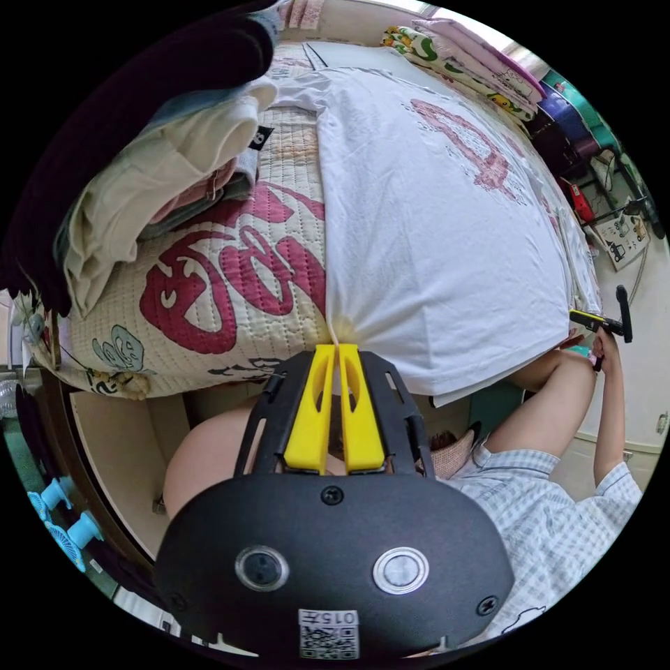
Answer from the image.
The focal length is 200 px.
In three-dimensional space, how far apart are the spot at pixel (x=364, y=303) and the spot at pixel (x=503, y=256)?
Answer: 221 mm
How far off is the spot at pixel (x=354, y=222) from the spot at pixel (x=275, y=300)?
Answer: 99 mm
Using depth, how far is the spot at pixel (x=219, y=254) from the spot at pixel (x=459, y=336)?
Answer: 235 mm
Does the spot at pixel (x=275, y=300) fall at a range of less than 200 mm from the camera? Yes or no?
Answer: yes
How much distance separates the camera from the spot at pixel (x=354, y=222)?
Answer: 157 mm
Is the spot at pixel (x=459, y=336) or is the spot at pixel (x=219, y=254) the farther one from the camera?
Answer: the spot at pixel (x=459, y=336)
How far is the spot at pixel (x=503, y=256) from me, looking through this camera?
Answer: 191 mm
